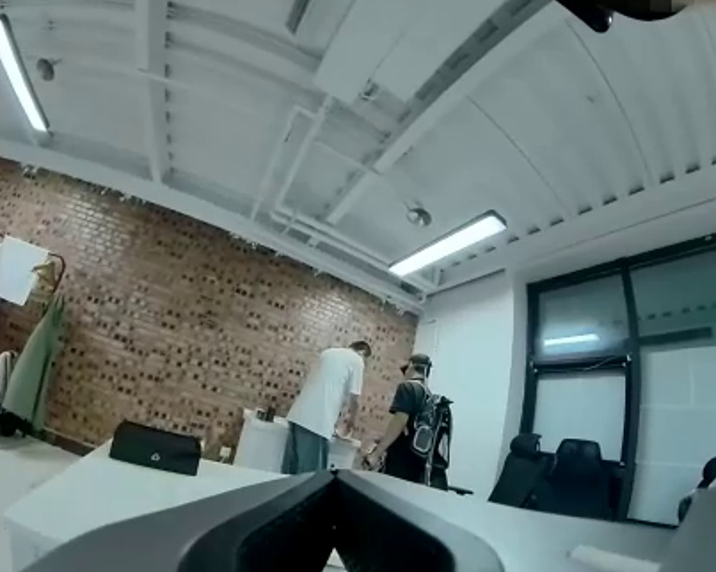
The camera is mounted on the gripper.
As for point column 366, row 389 and point column 466, row 450, the farther away is point column 366, row 389.
distance from point column 322, row 453 to point column 366, row 389 is roughly 1.21 m
Checking point column 253, row 274 against point column 322, row 453, the one with less depth is point column 322, row 453.
Depth comparison of point column 237, row 270 and point column 349, row 283: the farther is point column 349, row 283.
Measured point to point, point column 466, row 450 and point column 144, row 144 are 4.14 m apart.
The direct distance between point column 253, row 274 and point column 349, row 283 works out to 1.07 m.
Point column 144, row 144 lies at roughly 2.06 m from the camera.
